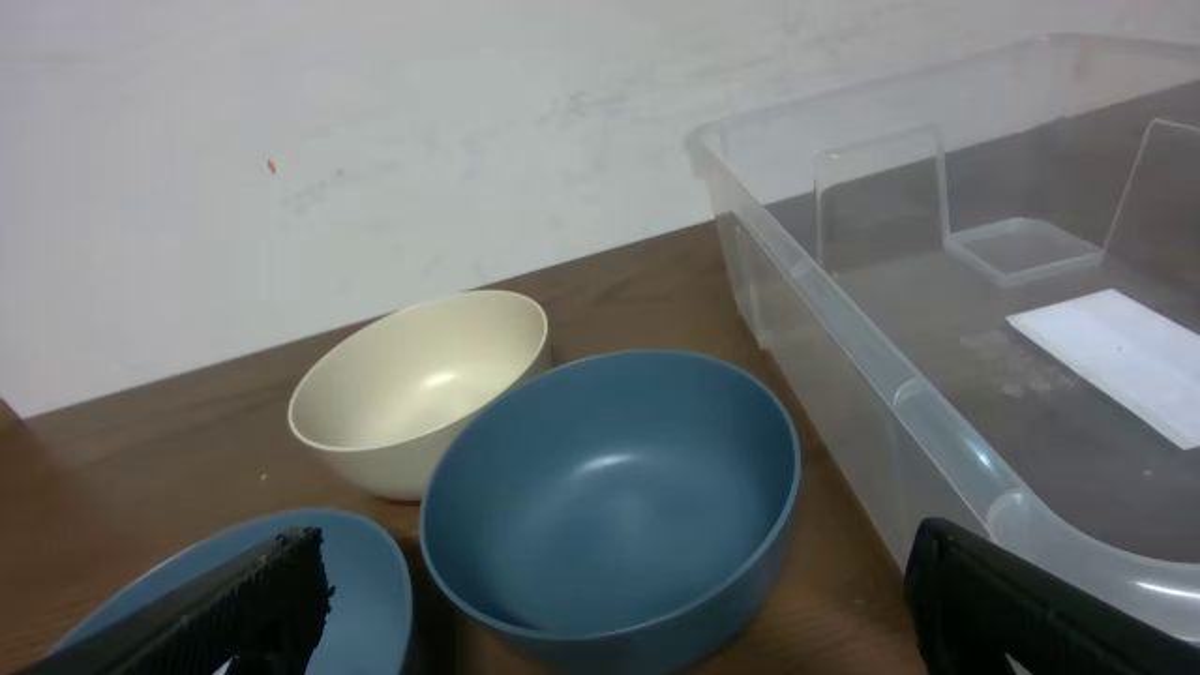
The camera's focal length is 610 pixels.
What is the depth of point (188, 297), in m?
0.564
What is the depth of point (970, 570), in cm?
7.4
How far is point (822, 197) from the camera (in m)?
0.444
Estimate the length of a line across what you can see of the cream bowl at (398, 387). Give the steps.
Actual span ≈ 16.3 cm
Edge pixels: (332, 467), (503, 291)
Span in pixels = √((503 - 332)² + (467 - 291)²) = 245 px
